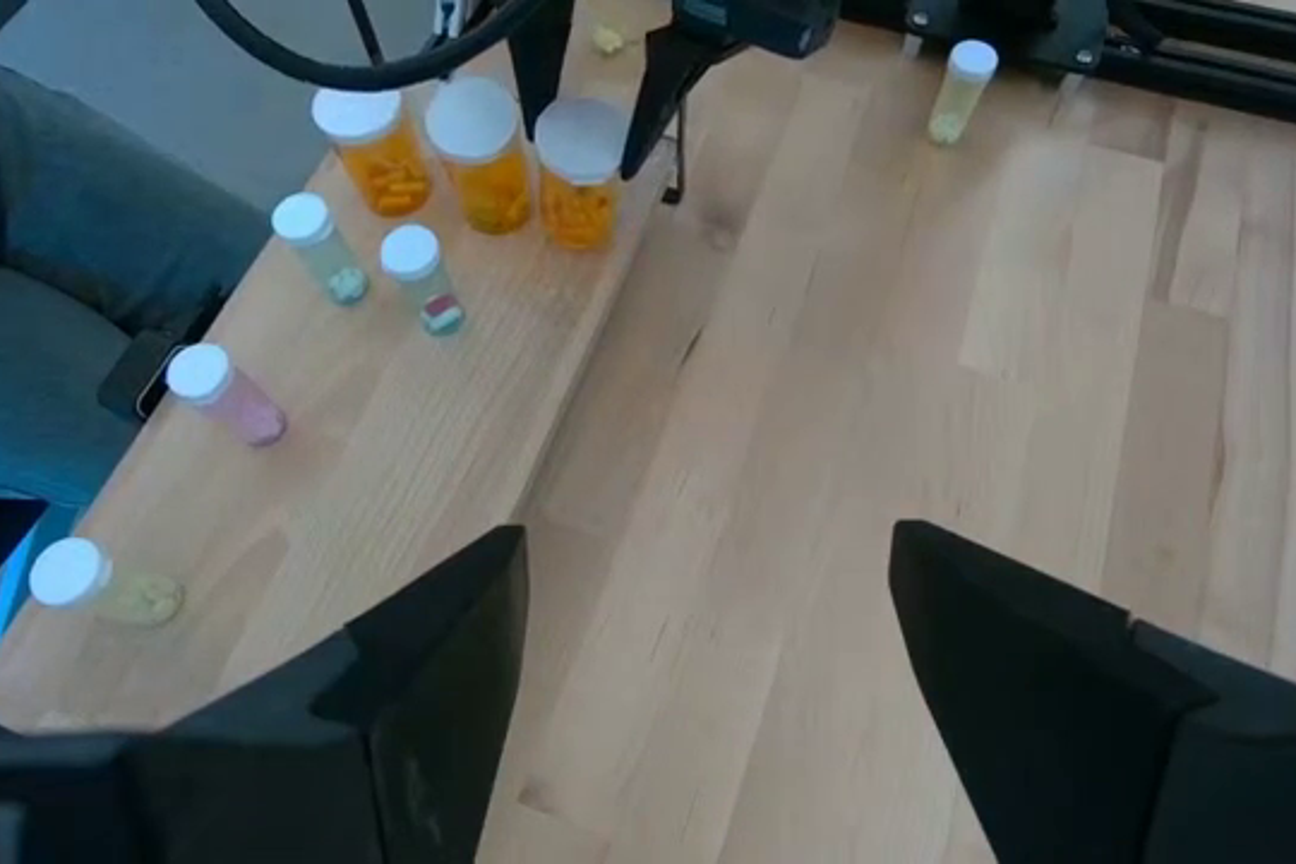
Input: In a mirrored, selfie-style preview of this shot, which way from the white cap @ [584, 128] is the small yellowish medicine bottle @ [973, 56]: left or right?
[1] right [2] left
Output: 2
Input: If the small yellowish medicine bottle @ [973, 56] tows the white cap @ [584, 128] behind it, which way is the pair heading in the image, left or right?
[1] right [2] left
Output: 1
